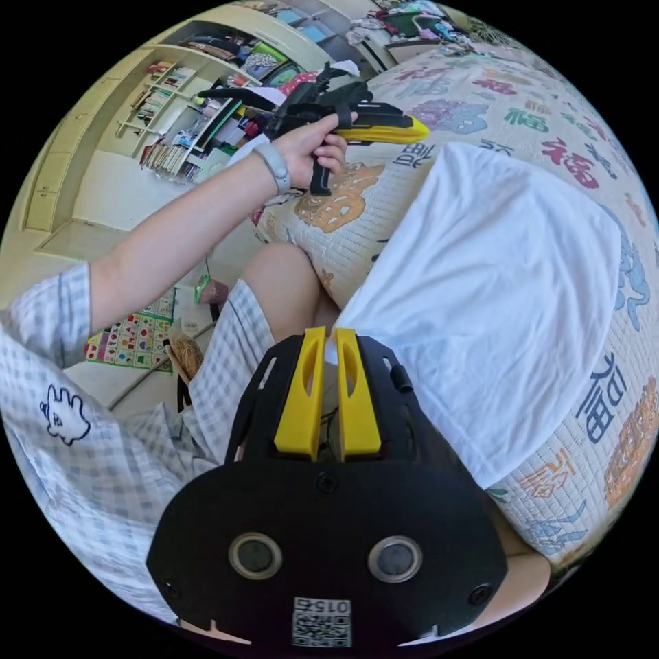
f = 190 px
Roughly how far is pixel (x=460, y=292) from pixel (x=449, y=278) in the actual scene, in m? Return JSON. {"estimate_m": 0.020}
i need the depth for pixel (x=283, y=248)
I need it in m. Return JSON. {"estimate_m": 0.317}
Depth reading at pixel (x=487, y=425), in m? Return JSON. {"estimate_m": 0.156}
